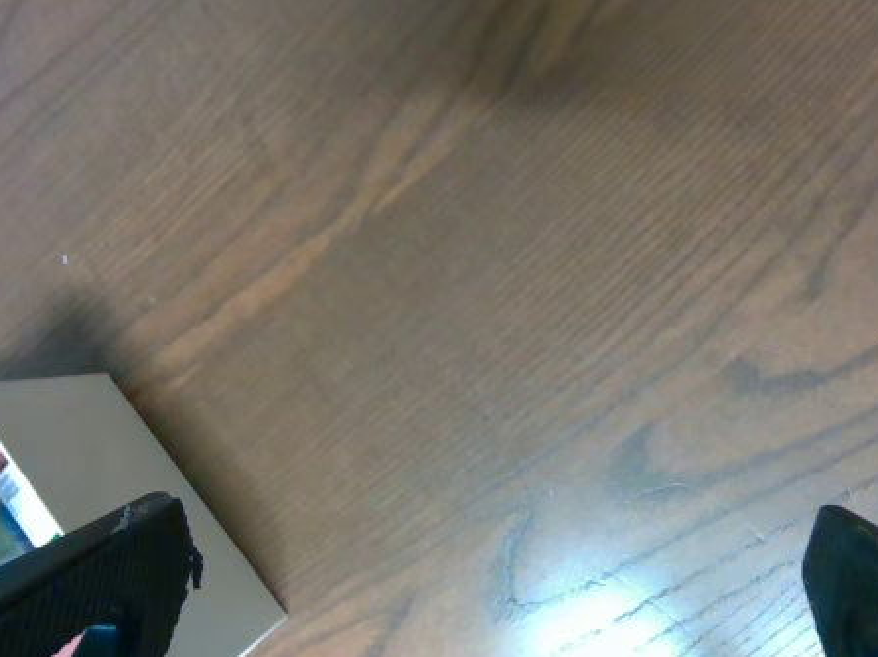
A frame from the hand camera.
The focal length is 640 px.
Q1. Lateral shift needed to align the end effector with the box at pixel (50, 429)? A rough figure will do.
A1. 0.23 m left

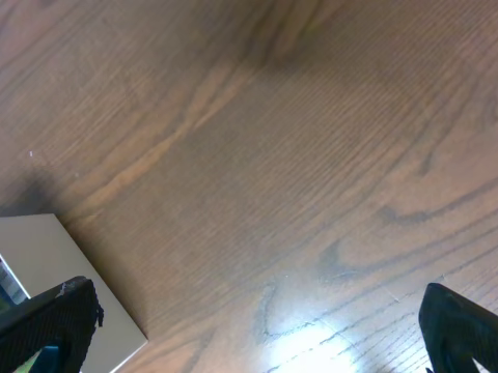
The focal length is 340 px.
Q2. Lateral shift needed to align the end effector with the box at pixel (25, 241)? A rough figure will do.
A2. 0.23 m left

